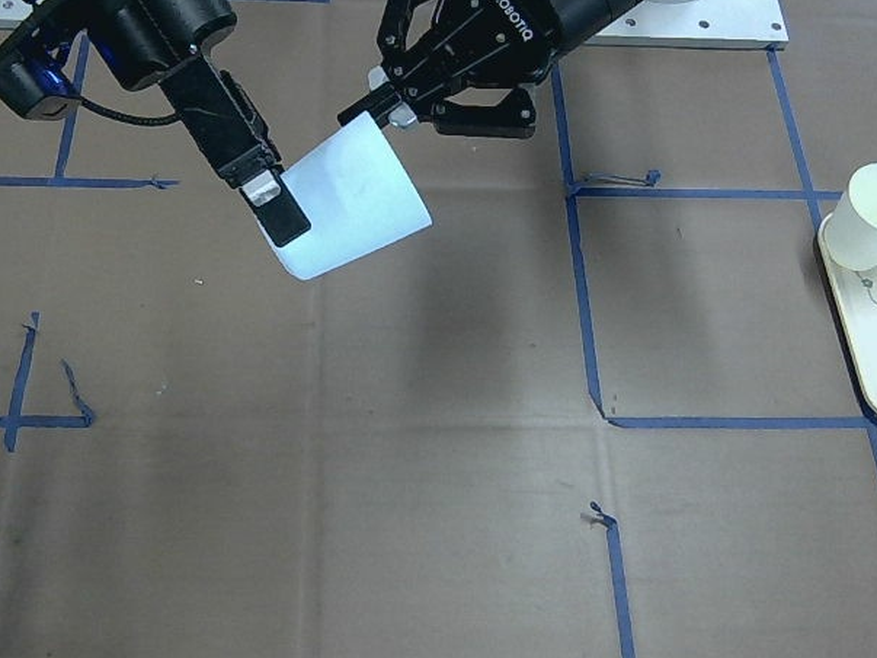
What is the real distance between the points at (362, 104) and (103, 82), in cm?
53.3
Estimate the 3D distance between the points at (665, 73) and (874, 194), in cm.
24.7
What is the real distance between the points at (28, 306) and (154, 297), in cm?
11.1
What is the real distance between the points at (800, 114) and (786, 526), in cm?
43.7
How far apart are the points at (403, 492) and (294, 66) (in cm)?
45.8
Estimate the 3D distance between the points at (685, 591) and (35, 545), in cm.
51.2
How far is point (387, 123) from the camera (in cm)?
57.6
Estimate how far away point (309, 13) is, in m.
1.085
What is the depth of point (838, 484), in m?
0.849
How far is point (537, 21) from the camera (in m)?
0.573
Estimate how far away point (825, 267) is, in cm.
94.7
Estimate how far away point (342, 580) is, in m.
0.791
